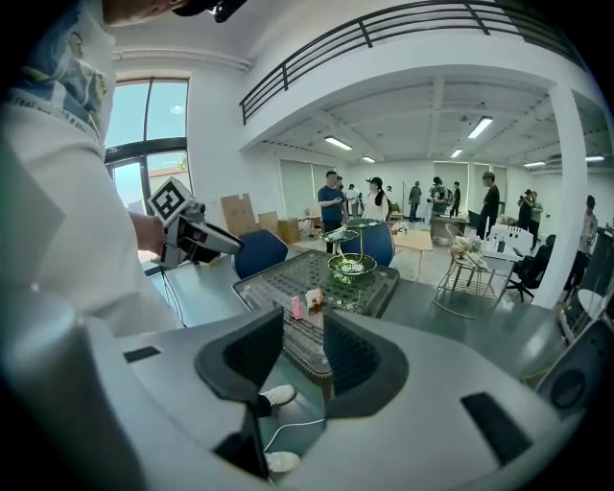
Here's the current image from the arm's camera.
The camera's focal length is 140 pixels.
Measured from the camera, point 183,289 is 1.80 metres away.
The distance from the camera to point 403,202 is 5.16 metres.
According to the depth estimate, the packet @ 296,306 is 0.51 metres from the camera.
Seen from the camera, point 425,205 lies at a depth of 4.72 metres.
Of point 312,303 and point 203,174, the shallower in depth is point 312,303.
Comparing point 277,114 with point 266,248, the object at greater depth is point 277,114.
